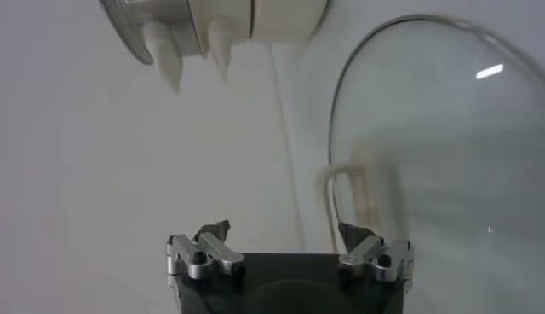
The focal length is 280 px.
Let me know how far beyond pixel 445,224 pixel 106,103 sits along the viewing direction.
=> Close to 39 centimeters.
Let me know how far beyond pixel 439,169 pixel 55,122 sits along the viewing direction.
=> Close to 39 centimeters.
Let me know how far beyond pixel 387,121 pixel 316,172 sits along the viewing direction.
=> Close to 22 centimeters.
